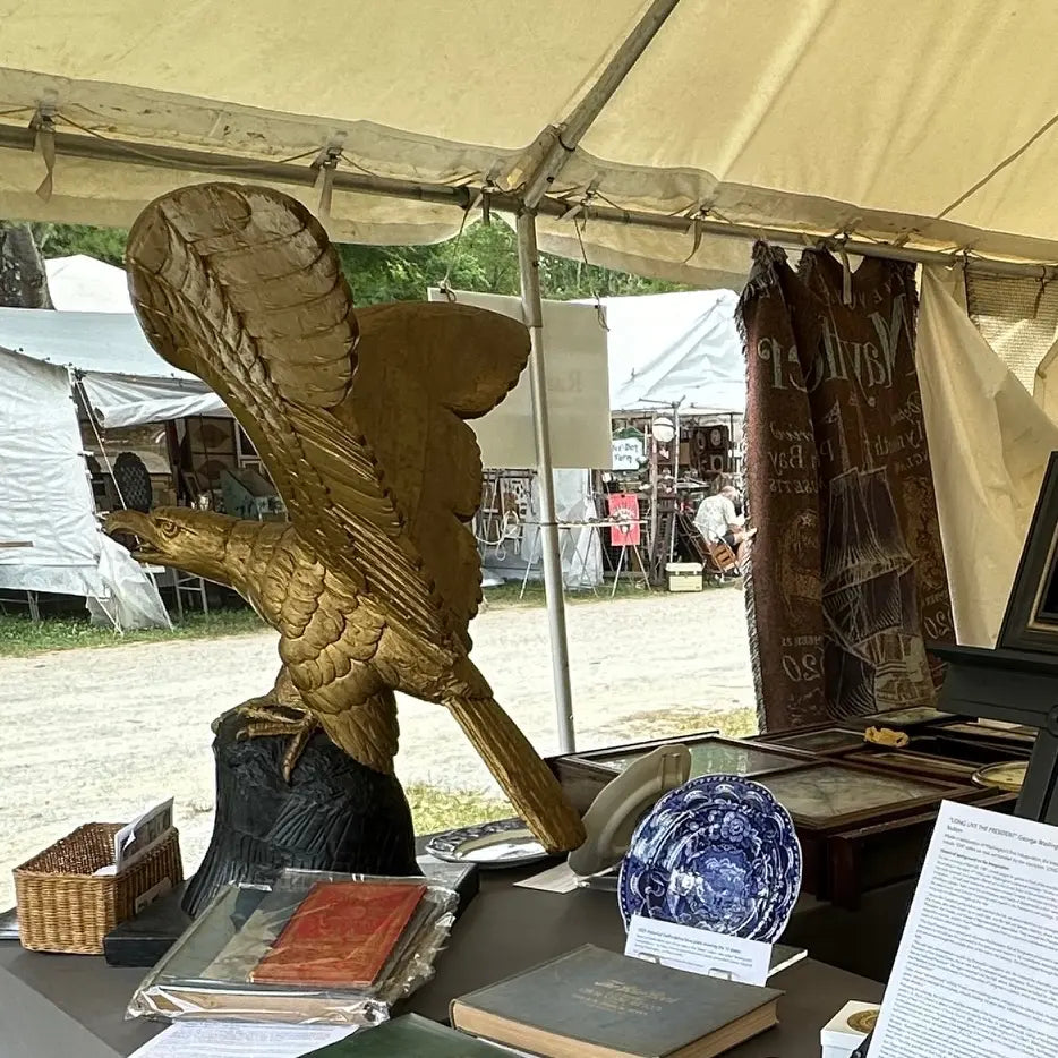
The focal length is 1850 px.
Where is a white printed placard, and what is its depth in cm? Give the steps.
Location: (698, 950)
Endpoints: (628, 936), (769, 966)
Apparent size = √((769 − 628)² + (966 − 936)²) = 144 px
Actual size ≈ 16.6 cm
Depth = focal length × actual size ÷ apparent size = 1850 × 16.6 ÷ 144 = 213.3 cm
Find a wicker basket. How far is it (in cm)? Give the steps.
Location: (84, 893)
Endpoints: (18, 923), (179, 843)
Apparent size = √((179 − 18)² + (923 − 843)²) = 180 px
Actual size ≈ 22.9 cm
Depth = focal length × actual size ÷ apparent size = 1850 × 22.9 ÷ 180 = 235.4 cm
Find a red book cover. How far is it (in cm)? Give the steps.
Location: (341, 933)
Endpoints: (250, 979), (425, 886)
Apparent size = √((425 − 250)² + (979 − 886)²) = 198 px
Actual size ≈ 22.9 cm
Depth = focal length × actual size ÷ apparent size = 1850 × 22.9 ÷ 198 = 214.0 cm
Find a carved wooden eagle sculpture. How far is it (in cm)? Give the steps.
Location: (339, 474)
Endpoints: (221, 184), (552, 850)
Apparent size = √((552 − 221)² + (850 − 184)²) = 744 px
Actual size ≈ 91.0 cm
Depth = focal length × actual size ÷ apparent size = 1850 × 91.0 ÷ 744 = 226.3 cm
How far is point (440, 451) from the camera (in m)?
2.352
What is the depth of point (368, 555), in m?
2.200
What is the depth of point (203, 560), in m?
2.402
